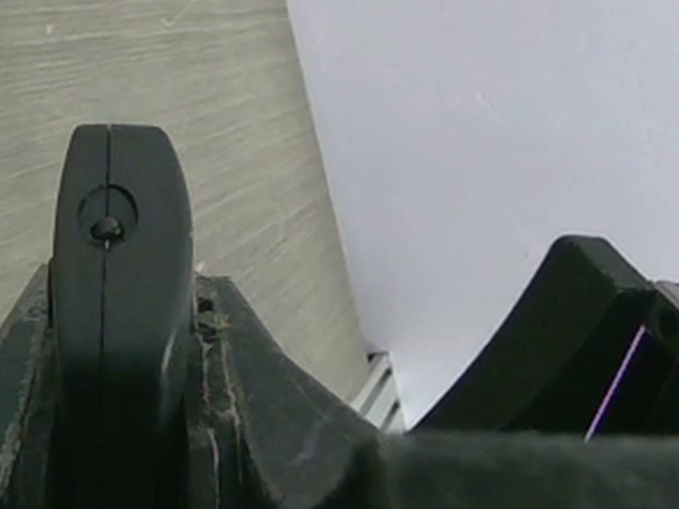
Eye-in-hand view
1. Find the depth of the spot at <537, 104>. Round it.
80 cm
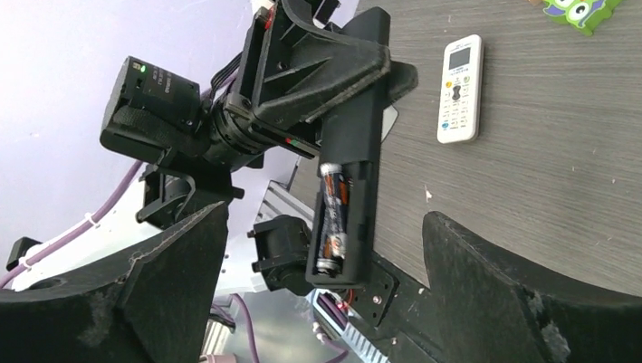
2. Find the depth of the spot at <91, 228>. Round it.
37 cm
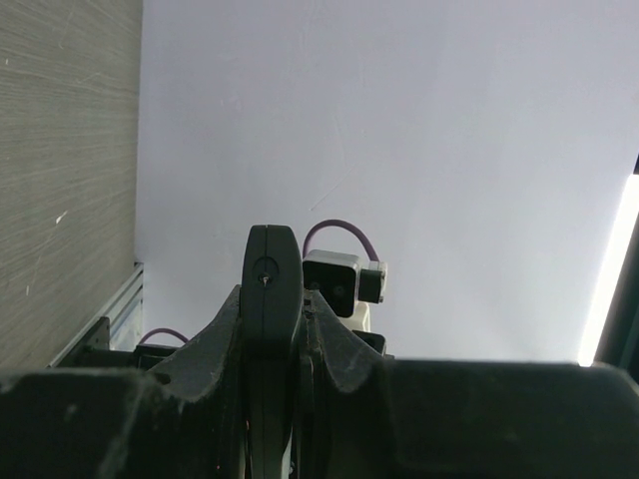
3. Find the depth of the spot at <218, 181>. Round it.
76 cm
